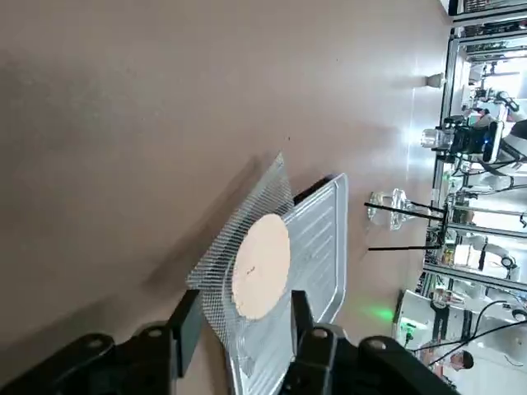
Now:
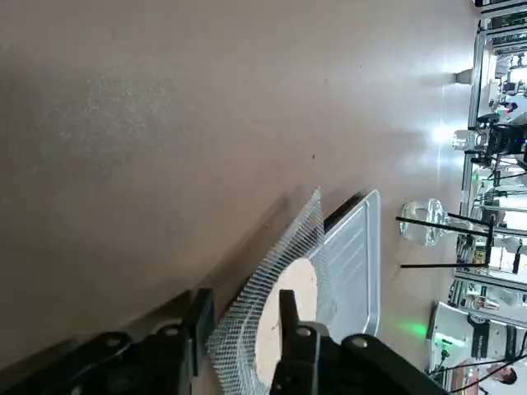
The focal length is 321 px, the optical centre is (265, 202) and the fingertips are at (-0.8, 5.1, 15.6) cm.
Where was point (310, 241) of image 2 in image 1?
[277, 199]
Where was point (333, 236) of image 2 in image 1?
[303, 209]
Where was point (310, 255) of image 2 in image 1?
[280, 215]
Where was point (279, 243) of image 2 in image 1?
[248, 198]
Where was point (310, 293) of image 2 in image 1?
[283, 247]
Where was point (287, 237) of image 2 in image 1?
[256, 193]
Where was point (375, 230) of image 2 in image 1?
[343, 210]
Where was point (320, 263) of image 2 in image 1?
[292, 230]
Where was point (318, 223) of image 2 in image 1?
[284, 183]
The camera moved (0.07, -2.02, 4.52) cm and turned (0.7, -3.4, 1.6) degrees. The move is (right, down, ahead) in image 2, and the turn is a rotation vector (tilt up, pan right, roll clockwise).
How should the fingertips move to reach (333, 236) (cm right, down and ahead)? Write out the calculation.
In image 1: (303, 209)
Lens distortion: small
With the camera's turn undone = (303, 209) rotated by (-0.7, 3.4, -1.6) degrees = (323, 212)
Shift in y = 212 − 236 = -24 px
Pixels from centre = 212 − 202 = 10 px
Depth = (focal length × move down − pixels from centre × move ahead) ÷ shift = (321 × (-2.02) − 10 × 4.52) ÷ (-24) = (-648.42 − 45.2) ÷ (-24) = -693.62 ÷ (-24) = 28.9 cm
Right of the camera = (x − centre x) × depth ÷ focal length = (333 − 265) × 28.9 ÷ 321 = 6.1 cm
Down from the camera = (y − centre y) × depth ÷ focal length = (236 − 202) × 28.9 ÷ 321 = 3.1 cm
Offset = (right, down, depth) − fingertips = (6.1, 3.1, 28.9) − (-0.8, 5.1, 15.6) = (6.9, -2.0, 13.3) cm
Would the fingertips close on that exact spot? no
